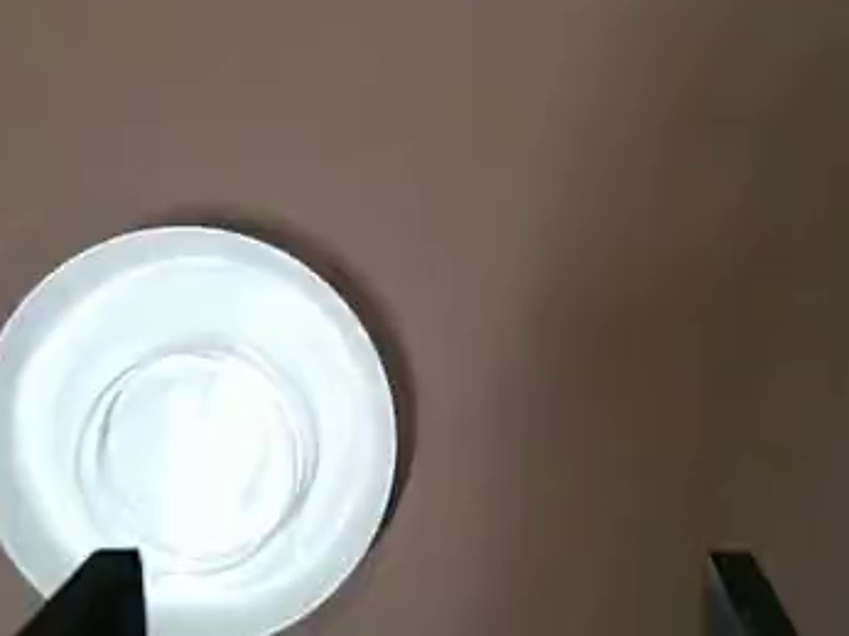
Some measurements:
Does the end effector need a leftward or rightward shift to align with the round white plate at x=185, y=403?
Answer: It's left for the round white plate at x=185, y=403.
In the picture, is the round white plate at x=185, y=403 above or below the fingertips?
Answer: The round white plate at x=185, y=403 appears above the fingertips in the picture.
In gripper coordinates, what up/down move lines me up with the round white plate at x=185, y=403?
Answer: It's 1.8 in down.
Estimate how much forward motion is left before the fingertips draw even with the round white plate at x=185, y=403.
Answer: Still 9.9 in.
